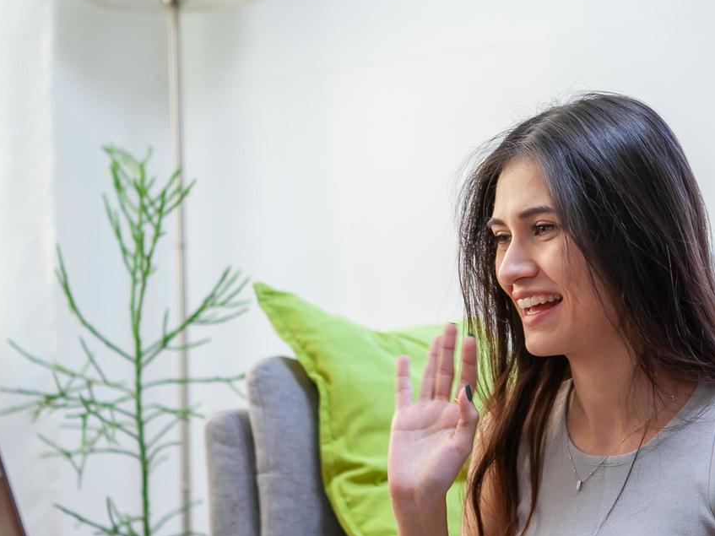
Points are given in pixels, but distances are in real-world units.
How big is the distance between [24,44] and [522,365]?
2067 mm

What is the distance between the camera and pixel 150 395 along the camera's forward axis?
3.55 m

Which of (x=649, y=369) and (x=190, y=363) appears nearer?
(x=649, y=369)

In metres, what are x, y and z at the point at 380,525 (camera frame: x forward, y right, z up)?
(2.21, 0.04, -0.44)

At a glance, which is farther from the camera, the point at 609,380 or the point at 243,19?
the point at 243,19

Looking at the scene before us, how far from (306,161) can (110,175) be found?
0.53m

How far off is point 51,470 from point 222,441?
101 cm

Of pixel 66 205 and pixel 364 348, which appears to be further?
pixel 66 205

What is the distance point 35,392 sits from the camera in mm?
3093

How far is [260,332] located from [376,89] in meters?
0.72

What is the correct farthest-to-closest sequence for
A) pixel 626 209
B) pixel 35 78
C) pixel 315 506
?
pixel 35 78 → pixel 315 506 → pixel 626 209

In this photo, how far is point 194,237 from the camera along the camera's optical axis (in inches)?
142

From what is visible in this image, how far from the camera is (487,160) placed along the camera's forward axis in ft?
5.13

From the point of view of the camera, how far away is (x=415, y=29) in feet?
10.7

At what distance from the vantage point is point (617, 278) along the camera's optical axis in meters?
1.39

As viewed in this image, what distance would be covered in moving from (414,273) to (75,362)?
0.90 m

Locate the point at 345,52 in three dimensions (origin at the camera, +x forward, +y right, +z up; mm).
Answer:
(3370, -31, 561)

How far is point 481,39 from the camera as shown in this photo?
3.16m

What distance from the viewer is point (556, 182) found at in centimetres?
142

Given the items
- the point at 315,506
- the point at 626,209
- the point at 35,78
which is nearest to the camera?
the point at 626,209

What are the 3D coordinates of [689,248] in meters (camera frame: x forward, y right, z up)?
(1.40, 0.36, 0.02)

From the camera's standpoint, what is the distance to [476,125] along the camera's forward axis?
3.15 meters

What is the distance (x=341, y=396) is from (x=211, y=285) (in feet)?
4.37
